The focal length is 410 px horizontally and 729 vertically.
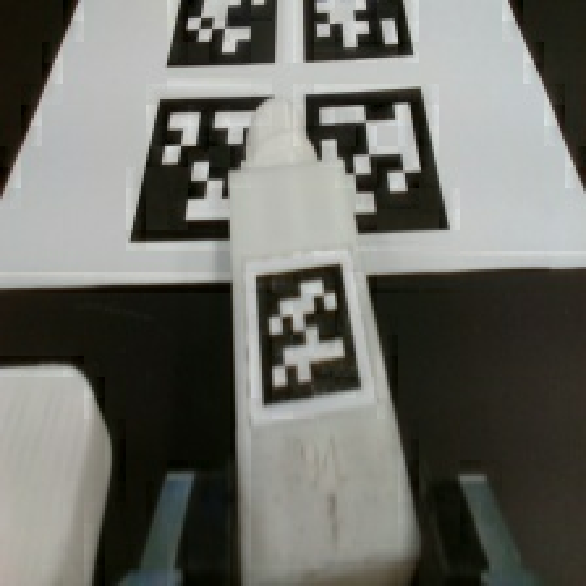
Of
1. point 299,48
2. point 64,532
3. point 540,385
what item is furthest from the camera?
point 299,48

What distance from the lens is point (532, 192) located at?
14.5cm

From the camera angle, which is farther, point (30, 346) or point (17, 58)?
point (17, 58)

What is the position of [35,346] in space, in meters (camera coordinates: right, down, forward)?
(-0.079, 0.010, 0.125)

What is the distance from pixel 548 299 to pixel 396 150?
2.28 inches

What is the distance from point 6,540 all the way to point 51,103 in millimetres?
127

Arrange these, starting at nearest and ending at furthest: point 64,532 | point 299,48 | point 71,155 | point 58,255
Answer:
point 64,532 < point 58,255 < point 71,155 < point 299,48

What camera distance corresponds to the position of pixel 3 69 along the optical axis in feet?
0.610

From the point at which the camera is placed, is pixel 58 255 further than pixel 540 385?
Yes

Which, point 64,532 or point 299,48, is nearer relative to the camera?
point 64,532

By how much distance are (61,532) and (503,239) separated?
0.132 meters

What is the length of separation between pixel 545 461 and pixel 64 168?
0.167m

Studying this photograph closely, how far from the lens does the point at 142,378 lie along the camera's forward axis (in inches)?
4.70

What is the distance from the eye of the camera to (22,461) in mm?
86

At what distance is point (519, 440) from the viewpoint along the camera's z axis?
0.109 m

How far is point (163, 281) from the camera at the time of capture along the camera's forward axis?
0.133 m

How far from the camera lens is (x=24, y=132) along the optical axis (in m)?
0.167

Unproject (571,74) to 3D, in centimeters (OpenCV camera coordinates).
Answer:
(11.4, -5.0, 17.2)

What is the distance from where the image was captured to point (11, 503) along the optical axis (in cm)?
8.3

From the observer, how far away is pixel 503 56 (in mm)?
178

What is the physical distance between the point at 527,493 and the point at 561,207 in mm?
67

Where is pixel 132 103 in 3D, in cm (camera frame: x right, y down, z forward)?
(-6.8, -4.3, 17.2)
